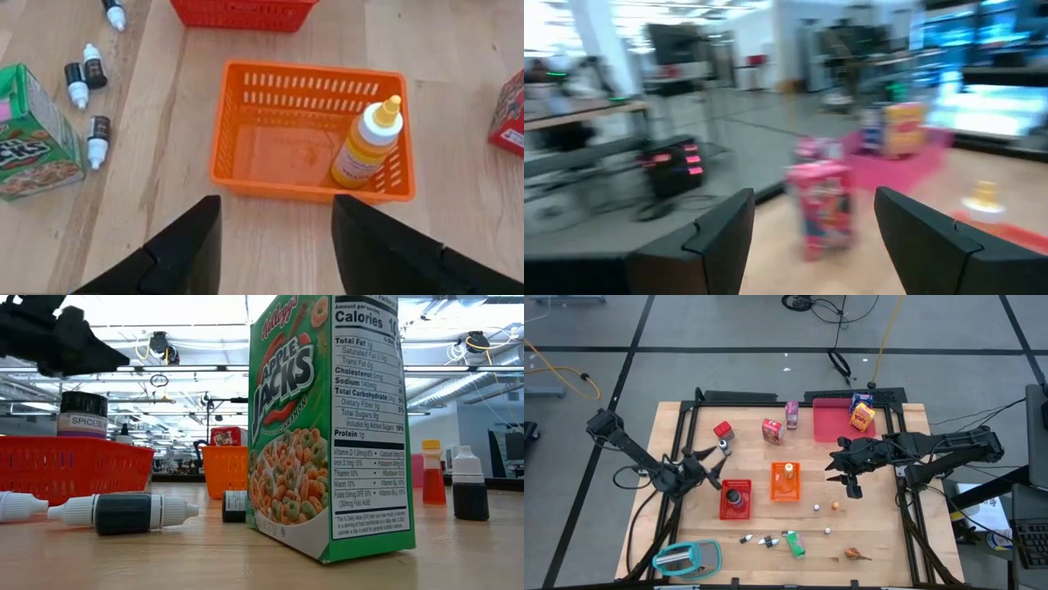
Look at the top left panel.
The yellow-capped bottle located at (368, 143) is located 7.9 inches from the end effector's fingertips.
